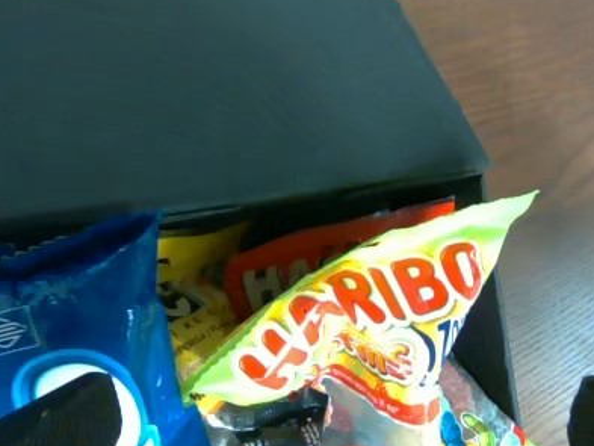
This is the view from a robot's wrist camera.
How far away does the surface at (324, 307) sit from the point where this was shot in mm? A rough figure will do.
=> 164
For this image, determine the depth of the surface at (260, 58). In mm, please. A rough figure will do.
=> 198
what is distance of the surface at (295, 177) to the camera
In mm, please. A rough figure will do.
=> 177
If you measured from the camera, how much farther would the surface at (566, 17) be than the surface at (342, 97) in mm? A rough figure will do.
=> 175
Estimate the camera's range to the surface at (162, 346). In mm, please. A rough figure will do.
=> 133
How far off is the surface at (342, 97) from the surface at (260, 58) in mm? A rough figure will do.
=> 36
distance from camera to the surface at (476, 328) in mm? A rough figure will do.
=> 228
